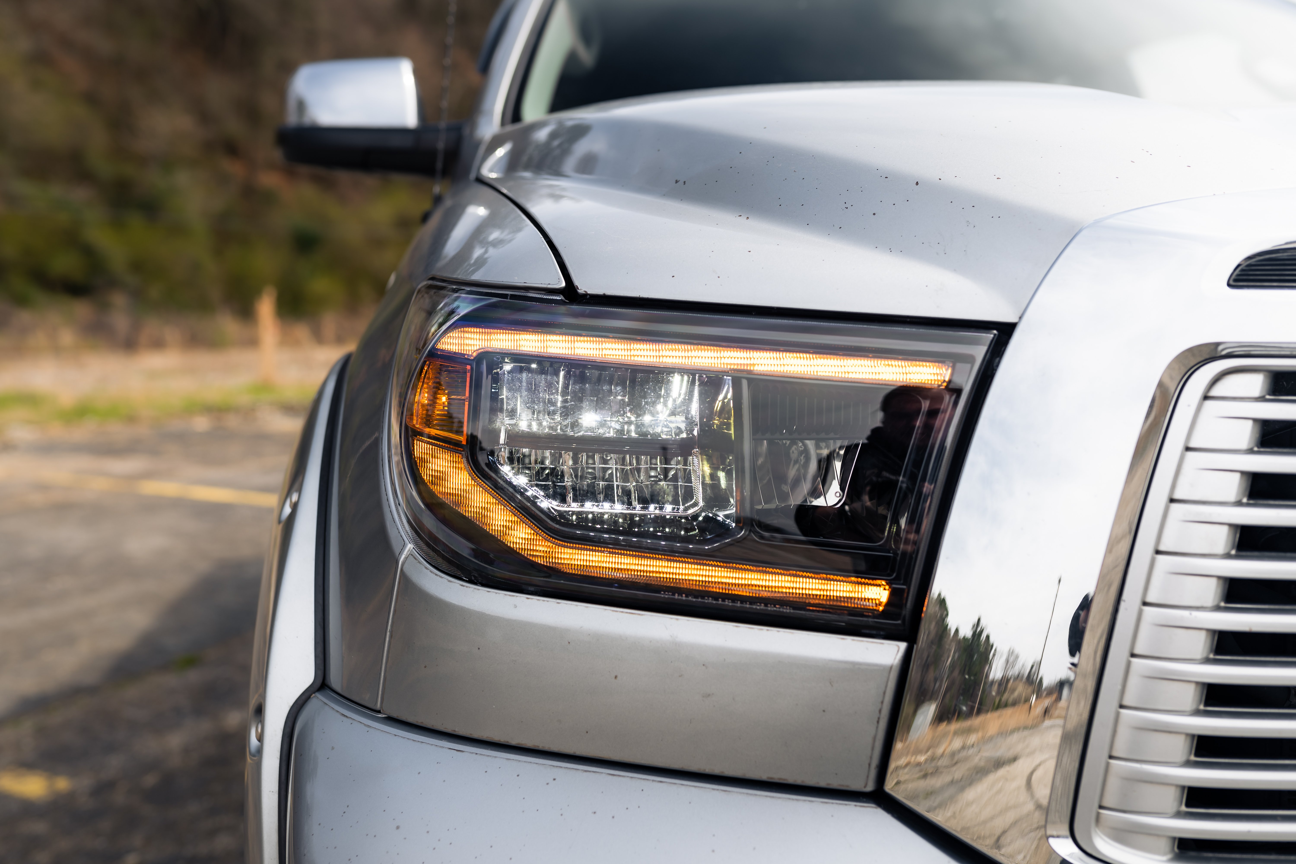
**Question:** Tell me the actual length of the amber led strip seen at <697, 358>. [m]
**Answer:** About 0.44 m.

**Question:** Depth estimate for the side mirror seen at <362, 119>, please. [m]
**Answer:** About 1.90 m.

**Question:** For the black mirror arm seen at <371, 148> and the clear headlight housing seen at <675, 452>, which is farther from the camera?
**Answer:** The black mirror arm.

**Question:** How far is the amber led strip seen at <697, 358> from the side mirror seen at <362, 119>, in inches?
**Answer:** About 43 in.

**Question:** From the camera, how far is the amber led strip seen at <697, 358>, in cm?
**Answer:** About 104 cm.

